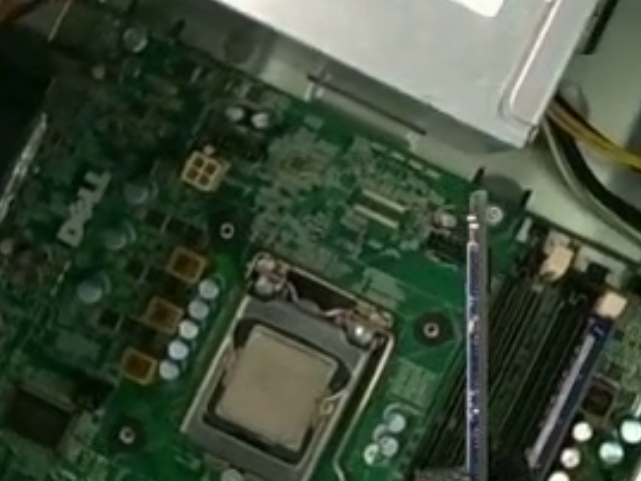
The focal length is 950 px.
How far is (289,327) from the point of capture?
31.4 cm

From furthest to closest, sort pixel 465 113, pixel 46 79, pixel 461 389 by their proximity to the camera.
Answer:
pixel 461 389 → pixel 46 79 → pixel 465 113

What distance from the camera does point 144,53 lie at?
1.039 feet

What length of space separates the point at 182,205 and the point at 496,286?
0.11m

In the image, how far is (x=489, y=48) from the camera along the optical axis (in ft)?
0.55

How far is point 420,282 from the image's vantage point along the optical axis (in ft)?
1.03

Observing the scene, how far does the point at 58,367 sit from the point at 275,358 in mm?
73

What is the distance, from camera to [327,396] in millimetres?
313

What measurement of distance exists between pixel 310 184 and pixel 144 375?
8.1cm

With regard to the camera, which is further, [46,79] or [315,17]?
[46,79]

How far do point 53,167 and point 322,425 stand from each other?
122 mm

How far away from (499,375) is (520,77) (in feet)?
0.52

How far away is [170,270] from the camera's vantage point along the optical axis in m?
0.31

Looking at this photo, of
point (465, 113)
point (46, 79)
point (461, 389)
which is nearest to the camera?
point (465, 113)

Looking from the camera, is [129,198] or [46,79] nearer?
[46,79]

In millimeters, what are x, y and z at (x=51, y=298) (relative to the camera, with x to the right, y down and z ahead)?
(-88, 18, 326)

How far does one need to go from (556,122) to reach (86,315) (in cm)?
16.5

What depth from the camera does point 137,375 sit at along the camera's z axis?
1.041ft

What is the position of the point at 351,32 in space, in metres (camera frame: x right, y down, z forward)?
(0.006, -0.038, 0.171)

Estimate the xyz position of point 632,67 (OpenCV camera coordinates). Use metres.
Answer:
(0.107, -0.059, 0.312)

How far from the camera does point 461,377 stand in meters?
0.31

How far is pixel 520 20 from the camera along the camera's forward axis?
0.547 feet
